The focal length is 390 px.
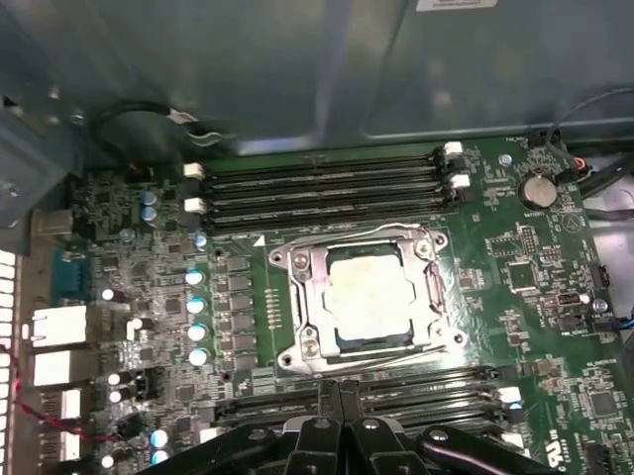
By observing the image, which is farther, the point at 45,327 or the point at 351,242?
the point at 351,242

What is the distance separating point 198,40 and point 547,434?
254mm

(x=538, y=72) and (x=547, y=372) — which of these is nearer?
(x=538, y=72)

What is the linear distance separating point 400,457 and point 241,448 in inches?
1.49

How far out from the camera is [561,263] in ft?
0.762

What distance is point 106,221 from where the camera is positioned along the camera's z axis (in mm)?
222

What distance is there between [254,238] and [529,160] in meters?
0.179

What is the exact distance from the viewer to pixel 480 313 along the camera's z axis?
0.222m

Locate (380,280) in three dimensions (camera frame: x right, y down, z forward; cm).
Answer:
(3.6, 2.1, 21.5)

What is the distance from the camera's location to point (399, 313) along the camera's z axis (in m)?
0.211

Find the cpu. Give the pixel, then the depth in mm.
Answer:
(371, 298), 212 mm

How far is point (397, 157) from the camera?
237 millimetres

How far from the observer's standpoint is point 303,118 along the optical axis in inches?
8.29

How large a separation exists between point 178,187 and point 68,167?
0.198 feet

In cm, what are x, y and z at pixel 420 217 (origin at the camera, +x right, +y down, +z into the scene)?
(6.2, -1.5, 23.3)

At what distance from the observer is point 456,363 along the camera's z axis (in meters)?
0.213

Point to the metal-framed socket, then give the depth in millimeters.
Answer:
[302,298], 213 millimeters

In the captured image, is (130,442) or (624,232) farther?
(624,232)

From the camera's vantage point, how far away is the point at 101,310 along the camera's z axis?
0.203 metres
